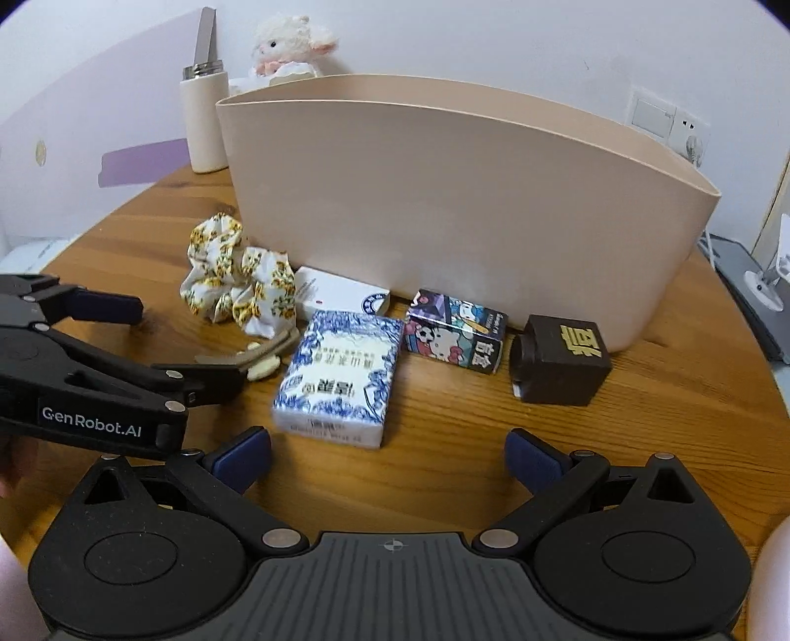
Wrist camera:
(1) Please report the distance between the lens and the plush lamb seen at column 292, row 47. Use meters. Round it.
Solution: ~0.42 m.
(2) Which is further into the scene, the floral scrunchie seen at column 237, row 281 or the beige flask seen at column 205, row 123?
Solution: The beige flask.
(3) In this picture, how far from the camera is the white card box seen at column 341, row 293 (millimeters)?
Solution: ~206 mm.
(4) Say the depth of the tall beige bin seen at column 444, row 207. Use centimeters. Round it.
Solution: ~16 cm.
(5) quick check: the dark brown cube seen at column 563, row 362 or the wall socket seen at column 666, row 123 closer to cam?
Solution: The dark brown cube.
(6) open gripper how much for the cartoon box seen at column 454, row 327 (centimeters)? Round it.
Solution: ~3 cm.
